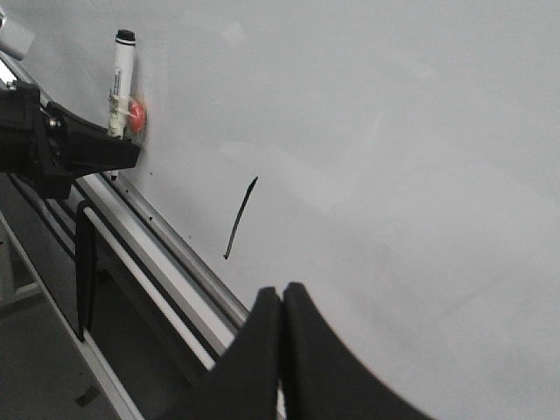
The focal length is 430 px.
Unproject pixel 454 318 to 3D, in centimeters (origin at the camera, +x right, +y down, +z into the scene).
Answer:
(8.9, 6.1, 22.5)

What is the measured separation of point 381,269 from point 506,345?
0.07 m

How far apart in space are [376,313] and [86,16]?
0.39 metres

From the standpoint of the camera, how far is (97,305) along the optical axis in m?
0.70

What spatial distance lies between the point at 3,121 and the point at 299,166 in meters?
0.21

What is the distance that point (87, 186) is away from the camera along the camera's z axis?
51.5 cm

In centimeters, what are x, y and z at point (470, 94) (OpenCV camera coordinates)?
(8.3, -4.7, 19.1)

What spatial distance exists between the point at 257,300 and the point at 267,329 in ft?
0.05

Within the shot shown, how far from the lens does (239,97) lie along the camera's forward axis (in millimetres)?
296

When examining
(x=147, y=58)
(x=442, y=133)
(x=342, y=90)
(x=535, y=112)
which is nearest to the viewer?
(x=535, y=112)

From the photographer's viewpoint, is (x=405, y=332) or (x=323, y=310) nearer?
(x=405, y=332)

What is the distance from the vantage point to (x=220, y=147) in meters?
0.32

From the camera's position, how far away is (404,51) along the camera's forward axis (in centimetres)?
20.8

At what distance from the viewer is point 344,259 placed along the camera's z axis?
0.27m

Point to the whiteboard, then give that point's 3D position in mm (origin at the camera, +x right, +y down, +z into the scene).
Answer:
(402, 131), at (61, -35, 218)

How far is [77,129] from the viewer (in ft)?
1.11

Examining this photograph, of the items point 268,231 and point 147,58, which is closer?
point 268,231

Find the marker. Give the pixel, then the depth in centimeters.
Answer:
[121,79], 35.3 centimeters

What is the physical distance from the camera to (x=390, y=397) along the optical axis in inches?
2.58

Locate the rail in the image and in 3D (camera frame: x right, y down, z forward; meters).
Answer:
[176,245], at (-0.100, 0.042, 0.399)
